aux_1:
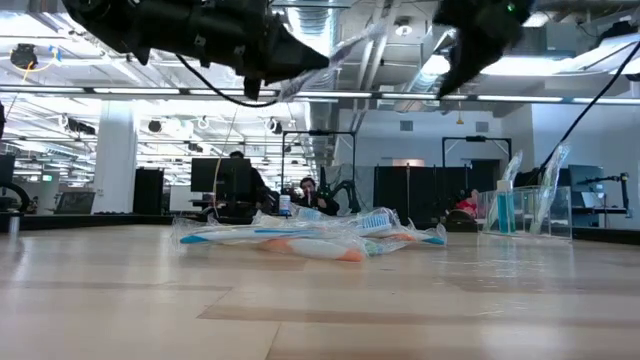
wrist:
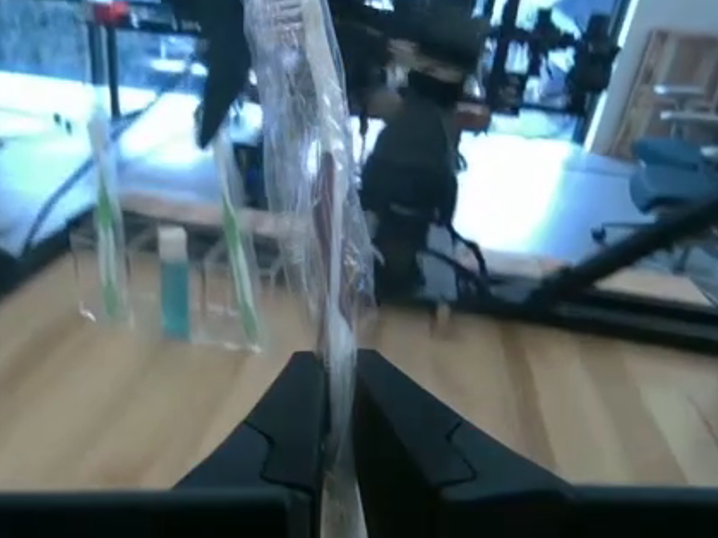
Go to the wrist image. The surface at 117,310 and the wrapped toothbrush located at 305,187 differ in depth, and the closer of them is the wrapped toothbrush located at 305,187.
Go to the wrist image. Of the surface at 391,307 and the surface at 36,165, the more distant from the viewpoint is the surface at 36,165.
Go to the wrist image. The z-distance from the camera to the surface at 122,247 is 46.4 cm.
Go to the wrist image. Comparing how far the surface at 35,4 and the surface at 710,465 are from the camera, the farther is the surface at 35,4.
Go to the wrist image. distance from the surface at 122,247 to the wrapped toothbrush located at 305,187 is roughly 40.4 cm
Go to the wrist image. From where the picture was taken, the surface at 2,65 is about 419.7 cm away.
